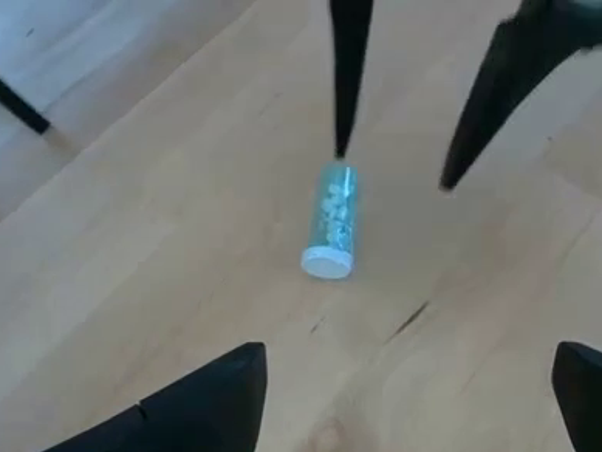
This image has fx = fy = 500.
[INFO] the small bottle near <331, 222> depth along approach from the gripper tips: 6.7 inches
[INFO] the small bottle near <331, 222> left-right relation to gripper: left
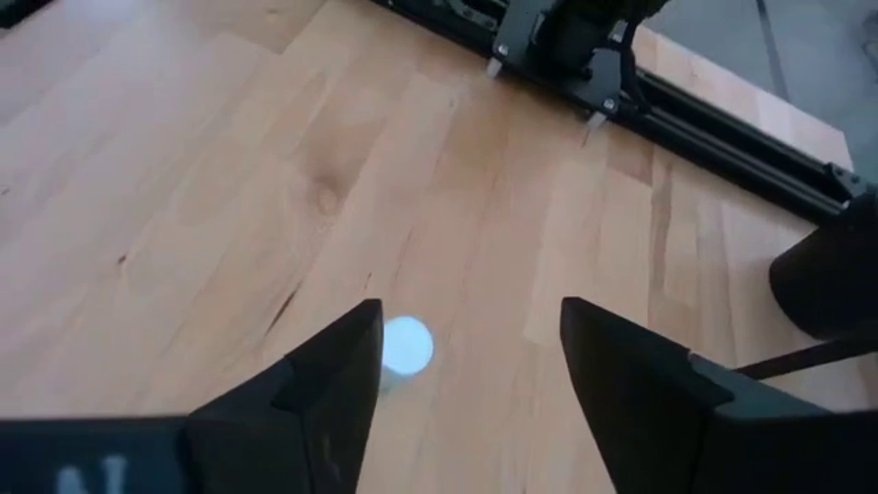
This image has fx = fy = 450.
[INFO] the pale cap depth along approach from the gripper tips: 3.1 inches
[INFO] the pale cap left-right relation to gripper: left
